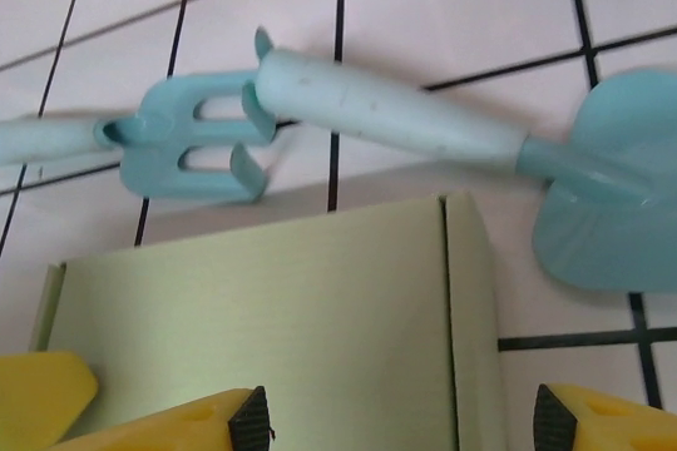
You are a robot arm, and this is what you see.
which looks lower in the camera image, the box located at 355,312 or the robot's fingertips the robot's fingertips
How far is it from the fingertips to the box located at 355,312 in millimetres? 38
